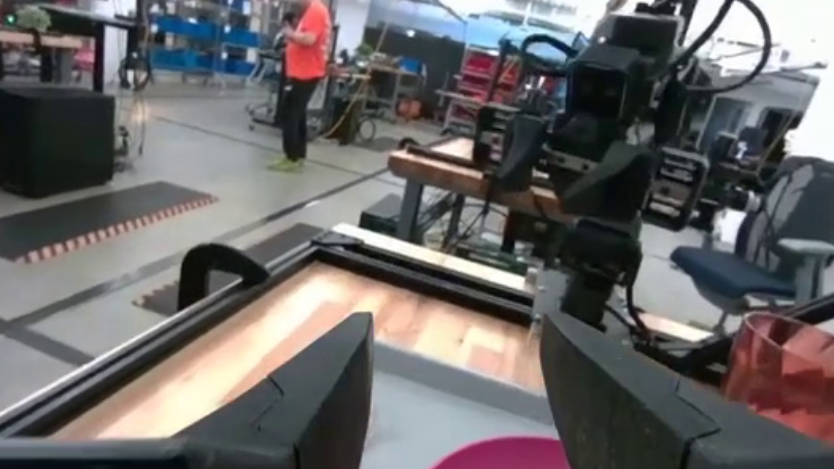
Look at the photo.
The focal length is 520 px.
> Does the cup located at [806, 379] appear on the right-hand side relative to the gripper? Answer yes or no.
Yes.
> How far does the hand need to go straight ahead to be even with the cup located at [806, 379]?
0.189 m.
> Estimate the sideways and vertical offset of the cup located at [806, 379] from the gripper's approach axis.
0.245 m to the right, 0.140 m down.
